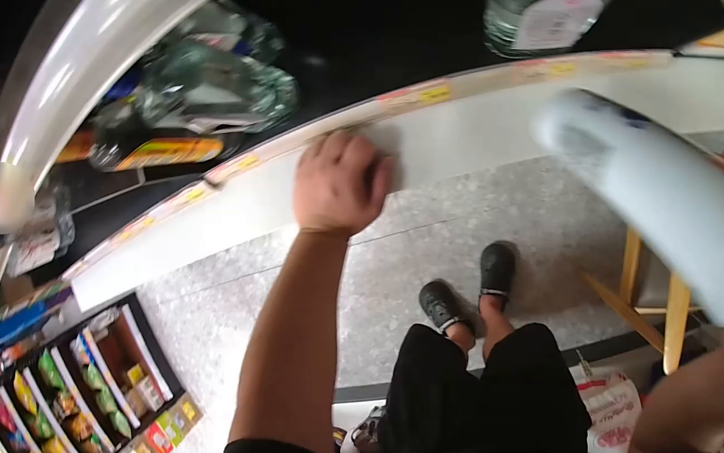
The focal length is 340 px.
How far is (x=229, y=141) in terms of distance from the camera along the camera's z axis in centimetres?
38.2

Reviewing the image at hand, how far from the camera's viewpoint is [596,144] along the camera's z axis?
0.540ft

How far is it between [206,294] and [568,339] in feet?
5.288

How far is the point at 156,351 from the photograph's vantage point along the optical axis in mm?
1647

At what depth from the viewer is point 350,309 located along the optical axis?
131.9 cm

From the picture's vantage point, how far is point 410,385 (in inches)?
23.62

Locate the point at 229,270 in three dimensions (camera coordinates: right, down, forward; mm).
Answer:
(-592, 177, 1438)

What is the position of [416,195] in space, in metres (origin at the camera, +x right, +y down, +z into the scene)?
(0.186, -0.109, 1.167)

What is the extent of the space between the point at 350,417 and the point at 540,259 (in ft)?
3.289

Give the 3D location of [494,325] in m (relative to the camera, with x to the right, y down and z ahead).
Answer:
(0.406, 0.303, 0.970)

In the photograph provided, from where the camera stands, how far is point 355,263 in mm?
1274

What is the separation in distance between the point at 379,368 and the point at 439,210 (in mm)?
720

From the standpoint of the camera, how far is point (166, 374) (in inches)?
64.05

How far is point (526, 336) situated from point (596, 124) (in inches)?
29.76

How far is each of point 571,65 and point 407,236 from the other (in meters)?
0.955

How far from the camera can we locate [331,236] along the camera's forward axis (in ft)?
1.133

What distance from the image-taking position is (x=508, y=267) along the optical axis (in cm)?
107.7
